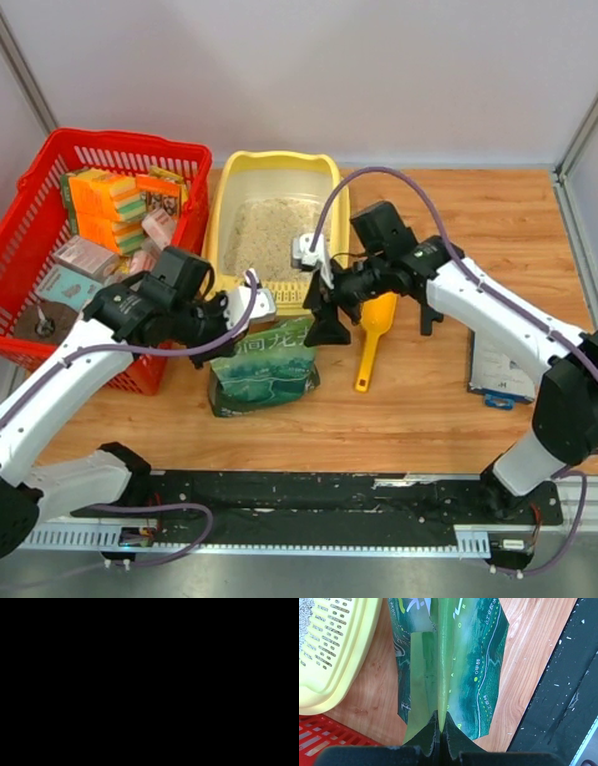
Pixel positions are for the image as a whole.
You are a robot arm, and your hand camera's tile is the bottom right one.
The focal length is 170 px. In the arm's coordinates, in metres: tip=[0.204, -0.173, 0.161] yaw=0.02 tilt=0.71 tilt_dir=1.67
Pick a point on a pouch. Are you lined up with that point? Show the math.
Pouch: pixel (470, 657)
Where the gripper would land, going straight down: (447, 688)
Error right in the picture ≈ 0.025 m
Error up in the picture ≈ 0.050 m
Picture right, in the arm's axes = (cos(yaw), sin(yaw)) = (cos(0.02), sin(0.02)) = (1.000, 0.020)
Picture up, in the arm's axes = (-sin(yaw), cos(yaw)) = (-0.020, 1.000)
Move = error right · picture right + error up · picture up = 0.025 · (1.000, 0.020) + 0.050 · (-0.020, 1.000) = (0.024, 0.051) m
New position = tip + move = (0.204, -0.173) + (0.024, 0.051) = (0.228, -0.122) m
Length of the move = √(0.024² + 0.051²) = 0.056 m
Lined up (within 0.02 m)? 0.056 ≥ 0.02, so no
